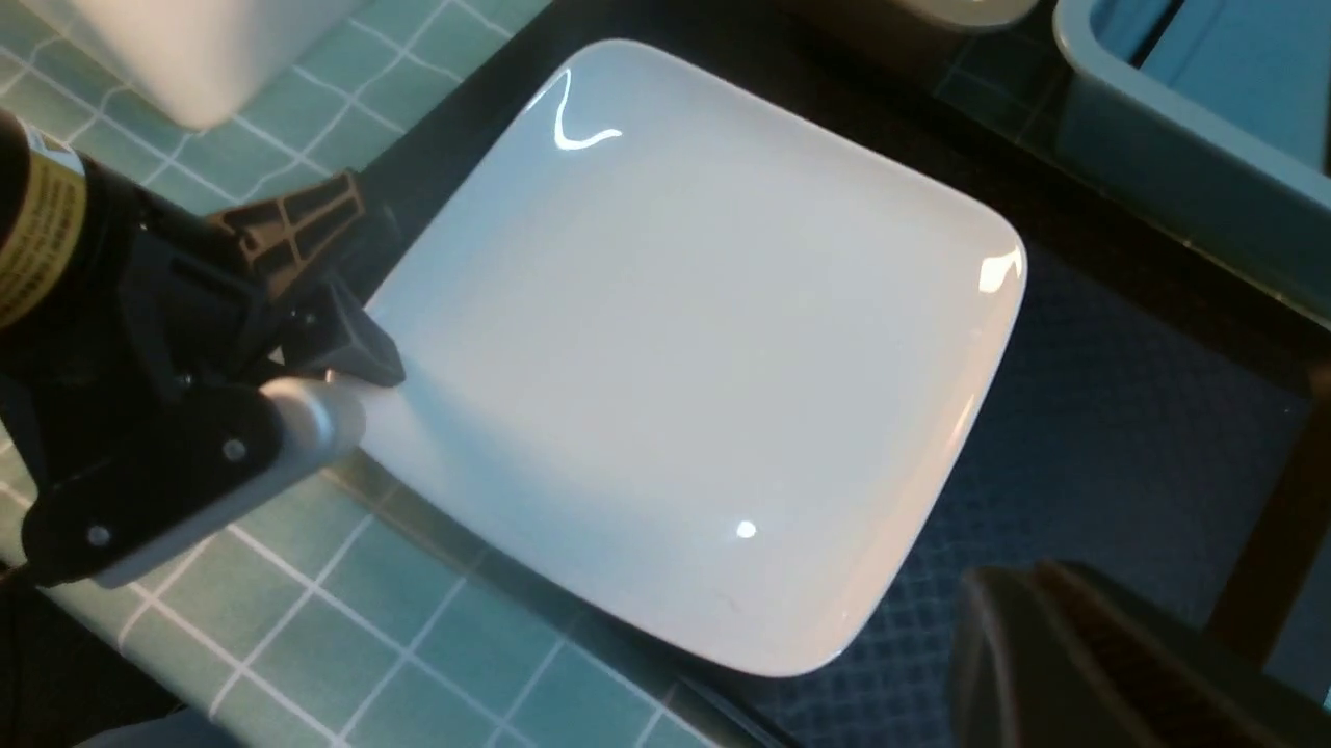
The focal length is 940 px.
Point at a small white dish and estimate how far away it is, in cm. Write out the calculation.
Pixel: (695, 304)
Edges: (425, 231), (943, 480)
Apparent size = √((943 - 425)² + (480 - 231)²) = 575 px
Actual size ≈ 24.8 cm
Distance = focal length · actual size / apparent size = 940 · 24.8 / 575 = 40.5 cm
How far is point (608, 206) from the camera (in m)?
0.433
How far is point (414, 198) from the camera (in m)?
0.432
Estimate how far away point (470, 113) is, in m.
0.449
